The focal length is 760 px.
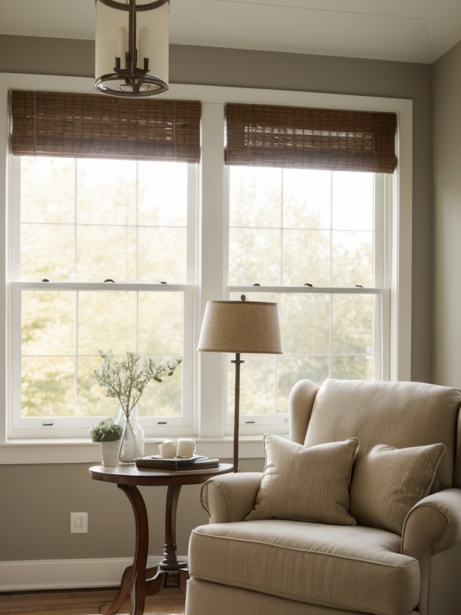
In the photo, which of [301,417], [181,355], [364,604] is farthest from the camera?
[181,355]

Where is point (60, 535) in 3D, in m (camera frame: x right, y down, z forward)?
(-0.86, 1.14, 3.77)

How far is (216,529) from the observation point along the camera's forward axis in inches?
106

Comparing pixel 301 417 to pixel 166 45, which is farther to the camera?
pixel 301 417

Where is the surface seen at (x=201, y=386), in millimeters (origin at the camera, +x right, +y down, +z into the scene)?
(-153, 408, 3930)

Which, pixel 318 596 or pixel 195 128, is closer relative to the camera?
pixel 318 596

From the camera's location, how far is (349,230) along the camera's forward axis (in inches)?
165

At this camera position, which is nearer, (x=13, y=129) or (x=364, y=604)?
(x=364, y=604)

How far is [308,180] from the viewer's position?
416 cm

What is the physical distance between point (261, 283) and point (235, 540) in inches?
69.2

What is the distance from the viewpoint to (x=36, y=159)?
393 cm

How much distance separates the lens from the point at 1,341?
3770 mm

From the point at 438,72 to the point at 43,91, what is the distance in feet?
6.88

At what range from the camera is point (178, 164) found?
4062mm

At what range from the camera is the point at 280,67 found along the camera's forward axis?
13.5ft

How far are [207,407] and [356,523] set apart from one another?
1.28 metres

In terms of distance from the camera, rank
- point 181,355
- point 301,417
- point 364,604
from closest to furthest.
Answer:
point 364,604, point 301,417, point 181,355

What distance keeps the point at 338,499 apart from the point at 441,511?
1.61 ft

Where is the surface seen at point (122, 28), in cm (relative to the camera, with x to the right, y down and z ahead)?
(-31, -81, 226)

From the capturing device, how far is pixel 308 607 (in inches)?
96.4

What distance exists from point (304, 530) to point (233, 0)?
2.40 m

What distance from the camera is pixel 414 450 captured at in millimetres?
2788

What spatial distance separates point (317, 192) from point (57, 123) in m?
1.41
